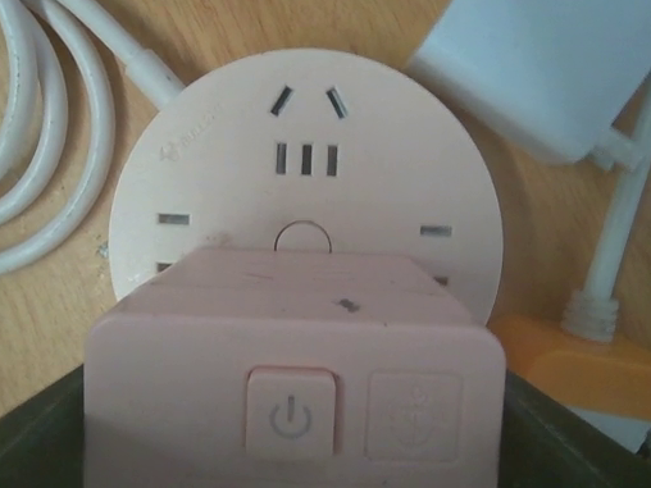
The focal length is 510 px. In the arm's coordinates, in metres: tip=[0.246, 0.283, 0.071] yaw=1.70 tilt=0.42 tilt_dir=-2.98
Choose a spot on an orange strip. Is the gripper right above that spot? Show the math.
Orange strip: pixel (605, 366)
Spot straight below the gripper: (295, 385)
Gap right in the picture ~ 0.077 m
Gap up in the picture ~ -0.007 m, ignoring height (the point only appears above the landing spot because of the viewpoint)
Picture right, in the arm's axes = (cos(yaw), sin(yaw)) = (cos(1.70), sin(1.70)) = (-0.129, 0.992)
Picture up, in the arm's axes = (-sin(yaw), cos(yaw)) = (-0.992, -0.129)
Move = gap right * picture right + gap up * picture up = 0.077 * (-0.129, 0.992) + (-0.007) * (-0.992, -0.129) = (-0.003, 0.077) m
Goal = tip + move = (0.246, 0.283) + (-0.003, 0.077) = (0.243, 0.360) m
Length of the move = sqrt((-0.003)**2 + 0.077**2) = 0.077 m
Lined up (within 0.02 m)? 0.077 >= 0.02, so no
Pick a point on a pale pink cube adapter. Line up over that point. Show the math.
Pale pink cube adapter: pixel (294, 392)
Spot straight below the gripper: (295, 385)
Gap right in the picture ~ 0.000 m
Gap up in the picture ~ 0.010 m
Picture right, in the arm's axes = (cos(yaw), sin(yaw)) = (cos(1.70), sin(1.70)) = (-0.129, 0.992)
Picture up, in the arm's axes = (-sin(yaw), cos(yaw)) = (-0.992, -0.129)
Move = gap right * picture right + gap up * picture up = 0.000 * (-0.129, 0.992) + 0.010 * (-0.992, -0.129) = (-0.010, -0.001) m
Goal = tip + move = (0.246, 0.283) + (-0.010, -0.001) = (0.236, 0.282) m
Length of the move = sqrt((-0.010)**2 + (-0.001)**2) = 0.010 m
Lined up to begin with (within 0.02 m)? 0.010 < 0.02, so yes
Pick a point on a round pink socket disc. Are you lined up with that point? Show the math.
Round pink socket disc: pixel (308, 173)
Spot straight below the gripper: (295, 385)
Gap right in the picture ~ 0.002 m
Gap up in the picture ~ 0.041 m
Picture right, in the arm's axes = (cos(yaw), sin(yaw)) = (cos(1.70), sin(1.70)) = (-0.129, 0.992)
Picture up, in the arm's axes = (-sin(yaw), cos(yaw)) = (-0.992, -0.129)
Move = gap right * picture right + gap up * picture up = 0.002 * (-0.129, 0.992) + 0.041 * (-0.992, -0.129) = (-0.041, -0.003) m
Goal = tip + move = (0.246, 0.283) + (-0.041, -0.003) = (0.205, 0.280) m
Length of the move = sqrt((-0.041)**2 + (-0.003)**2) = 0.041 m
Lined up (within 0.02 m)? 0.041 >= 0.02, so no
